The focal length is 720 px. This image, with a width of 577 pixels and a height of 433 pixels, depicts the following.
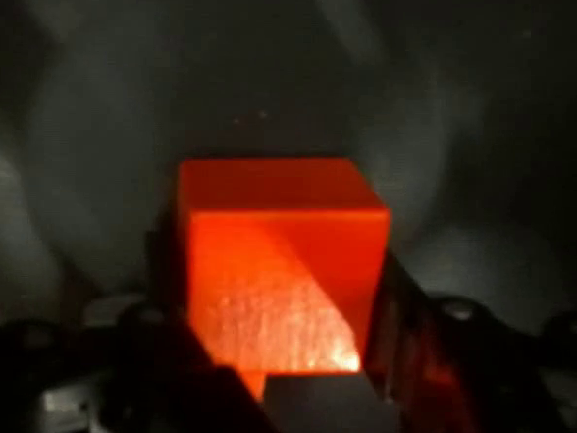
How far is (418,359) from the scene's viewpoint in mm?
135

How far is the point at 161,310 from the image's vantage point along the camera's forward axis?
0.403 ft

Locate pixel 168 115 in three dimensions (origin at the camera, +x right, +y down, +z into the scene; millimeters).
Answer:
(-25, -21, 150)

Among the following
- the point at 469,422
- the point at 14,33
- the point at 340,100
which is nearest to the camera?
the point at 469,422

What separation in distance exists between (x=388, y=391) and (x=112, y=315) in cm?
5.7

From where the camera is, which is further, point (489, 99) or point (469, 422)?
point (489, 99)

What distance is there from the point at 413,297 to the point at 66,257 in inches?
3.05

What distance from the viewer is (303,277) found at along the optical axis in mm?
145

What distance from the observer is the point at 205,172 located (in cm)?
15.1

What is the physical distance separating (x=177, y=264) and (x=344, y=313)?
0.117 ft

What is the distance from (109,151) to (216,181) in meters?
0.025

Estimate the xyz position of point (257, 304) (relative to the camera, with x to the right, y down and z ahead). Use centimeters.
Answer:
(-0.6, 1.8, 14.5)

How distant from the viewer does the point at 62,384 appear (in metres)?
0.106

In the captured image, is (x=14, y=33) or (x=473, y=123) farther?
(x=473, y=123)

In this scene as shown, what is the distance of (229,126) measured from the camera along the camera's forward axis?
15.3cm

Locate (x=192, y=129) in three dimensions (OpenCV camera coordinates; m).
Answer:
(-0.020, -0.019, 0.152)

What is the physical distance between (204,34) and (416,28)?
0.135ft

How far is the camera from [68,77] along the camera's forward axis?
0.464 ft

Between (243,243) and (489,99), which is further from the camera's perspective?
(489,99)

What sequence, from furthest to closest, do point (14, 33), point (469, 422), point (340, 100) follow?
1. point (340, 100)
2. point (14, 33)
3. point (469, 422)

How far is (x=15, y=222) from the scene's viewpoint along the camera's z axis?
0.508 feet

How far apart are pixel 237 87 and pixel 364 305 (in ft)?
0.169

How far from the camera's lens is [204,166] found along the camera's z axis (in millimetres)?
153
